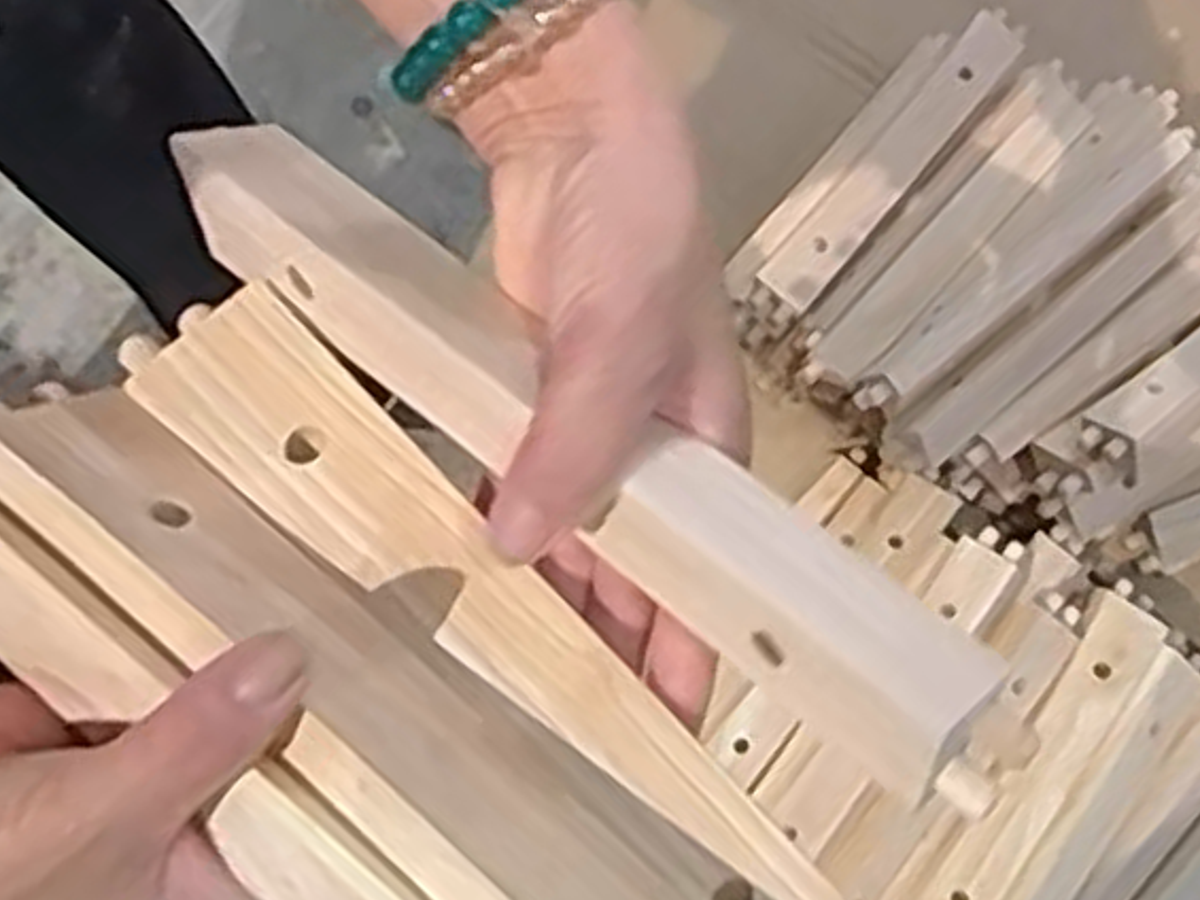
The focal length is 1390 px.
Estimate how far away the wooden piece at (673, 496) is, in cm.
33.3
